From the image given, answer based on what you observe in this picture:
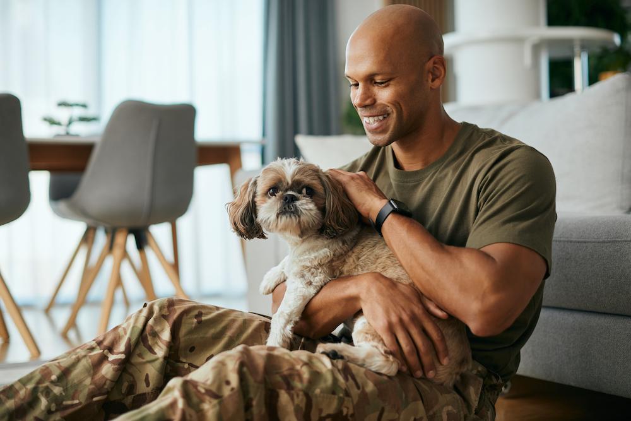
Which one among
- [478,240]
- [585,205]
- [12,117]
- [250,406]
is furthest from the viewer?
[12,117]

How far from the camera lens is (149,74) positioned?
6.08 m

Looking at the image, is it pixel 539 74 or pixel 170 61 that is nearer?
pixel 539 74

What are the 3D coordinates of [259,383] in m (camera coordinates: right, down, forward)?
(-0.10, 0.31, 1.18)

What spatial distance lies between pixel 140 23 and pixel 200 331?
5.09 meters

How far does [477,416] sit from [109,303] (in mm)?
2887

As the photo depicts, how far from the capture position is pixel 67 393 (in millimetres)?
1392

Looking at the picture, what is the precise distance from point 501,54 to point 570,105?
2253 millimetres

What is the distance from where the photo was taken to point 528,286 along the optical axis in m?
1.36

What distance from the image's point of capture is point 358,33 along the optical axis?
1.68 m

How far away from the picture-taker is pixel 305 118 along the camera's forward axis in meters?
6.50

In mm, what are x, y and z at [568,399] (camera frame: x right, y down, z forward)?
(996, 744, 2543)

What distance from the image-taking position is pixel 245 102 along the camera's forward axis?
6.43 m

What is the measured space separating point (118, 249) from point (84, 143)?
2.23 ft

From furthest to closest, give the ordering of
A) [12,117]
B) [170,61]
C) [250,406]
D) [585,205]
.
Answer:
[170,61]
[12,117]
[585,205]
[250,406]

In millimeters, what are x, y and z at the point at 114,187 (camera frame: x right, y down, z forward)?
(-1177, -137, 3789)

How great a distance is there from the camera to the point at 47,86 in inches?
225

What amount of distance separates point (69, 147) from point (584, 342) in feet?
10.5

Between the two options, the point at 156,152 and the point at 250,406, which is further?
the point at 156,152

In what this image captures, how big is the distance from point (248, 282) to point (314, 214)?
153 cm

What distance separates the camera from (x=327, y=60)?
21.9 ft

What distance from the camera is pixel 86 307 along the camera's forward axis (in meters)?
5.35
